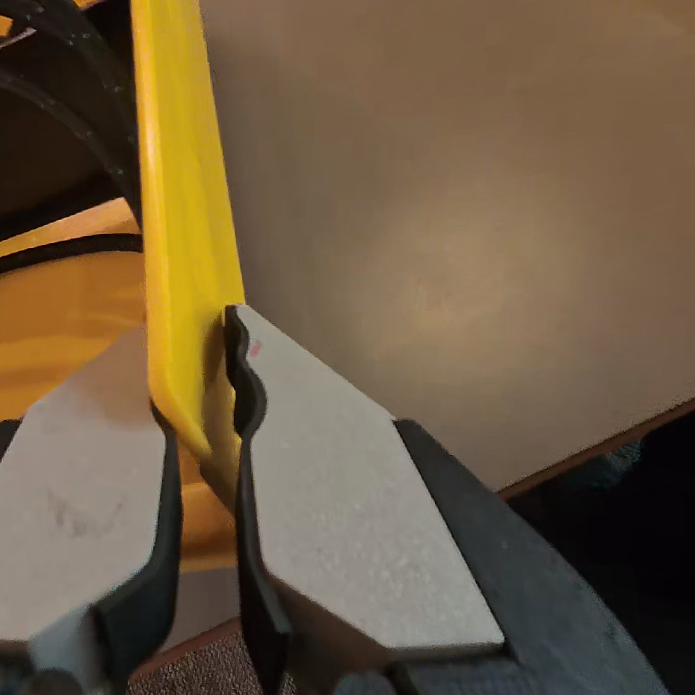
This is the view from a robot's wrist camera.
- Let me check the distance from the brown worktop @ (x=542, y=111) to pixel (x=592, y=37). A rough figure will do. Don't use digits.
- Four centimetres
- What's the z-distance of pixel (x=505, y=323) from the camera? A rough figure will do. Don't use digits.
- Twenty-three centimetres
- How far back from the lens is the brown worktop @ (x=542, y=111)? A rough figure will do. Don't use digits.
- Twenty-six centimetres
- Check: pixel (x=267, y=567) nearer than 10 centimetres to camera? (Y/N)
- Y
- Depth estimate for pixel (x=288, y=205), please. A rough figure will do. Don't use digits.
- Twenty-five centimetres
- Along the viewing direction, how far away is pixel (x=592, y=37)? A rough figure will do. Don't use digits.
- Twenty-eight centimetres
- i need the depth for pixel (x=137, y=34)
A rough figure will do. Don't use digits.
- Twelve centimetres
- Estimate how far from the lens pixel (x=271, y=584) is. A rough figure will do. Don't use digits.
- Seven centimetres
